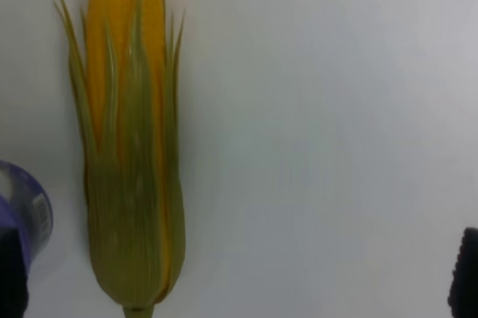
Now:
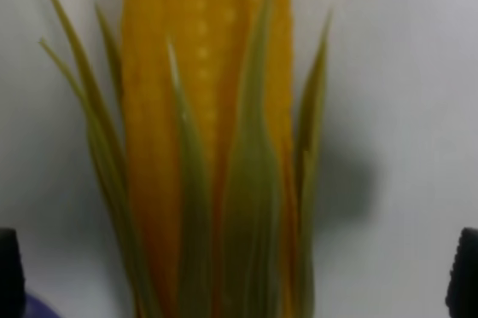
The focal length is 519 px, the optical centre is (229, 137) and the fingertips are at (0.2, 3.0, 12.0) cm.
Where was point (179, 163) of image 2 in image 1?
[105, 60]
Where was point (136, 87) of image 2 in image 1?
[91, 29]
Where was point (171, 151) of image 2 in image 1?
[102, 56]
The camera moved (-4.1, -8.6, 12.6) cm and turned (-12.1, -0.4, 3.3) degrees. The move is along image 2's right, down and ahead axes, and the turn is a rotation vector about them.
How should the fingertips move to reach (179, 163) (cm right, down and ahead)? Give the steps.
In image 1: (105, 60)
Lens distortion: small
Without the rotation = (105, 60) rotated by (12.1, 0.4, -3.3) degrees = (94, -49)
Parallax in y = -49 - 163 = -212 px
Pixels from centre = -49 - 137 = -186 px
Depth = (focal length * move down - pixels from centre * move ahead) / parallax = (519 * (-8.6) - (-186) * 12.6) / (-212) = (-4463.4 - (-2343.6)) / (-212) = -2119.8 / (-212) = 10.0 cm
Right of the camera = (x - centre x) * depth / focal length = (179 - 229) * 10.0 / 519 = -1.0 cm
Down from the camera = (y - centre y) * depth / focal length = (163 - 137) * 10.0 / 519 = 0.5 cm
From the fingertips = (right, down, depth) - fingertips = (-1.0, 0.5, 10.0) - (0.2, 3.0, 12.0) = (-1.2, -2.5, -2.0) cm
Is that point where the fingertips would close? no
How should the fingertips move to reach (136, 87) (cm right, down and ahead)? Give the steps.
In image 1: (91, 29)
Lens distortion: small
Without the rotation = (91, 29) rotated by (12.1, 0.4, -3.3) degrees = (76, -83)
Parallax in y = -83 - 87 = -170 px
Pixels from centre = -83 - 137 = -220 px
Depth = (focal length * move down - pixels from centre * move ahead) / parallax = (519 * (-8.6) - (-220) * 12.6) / (-170) = (-4463.4 - (-2772)) / (-170) = -1691.4 / (-170) = 9.9 cm
Right of the camera = (x - centre x) * depth / focal length = (136 - 229) * 9.9 / 519 = -1.8 cm
Down from the camera = (y - centre y) * depth / focal length = (87 - 137) * 9.9 / 519 = -1.0 cm
From the fingertips = (right, down, depth) - fingertips = (-1.8, -1.0, 9.9) - (0.2, 3.0, 12.0) = (-2.0, -4.0, -2.1) cm
Is that point where the fingertips would close? no
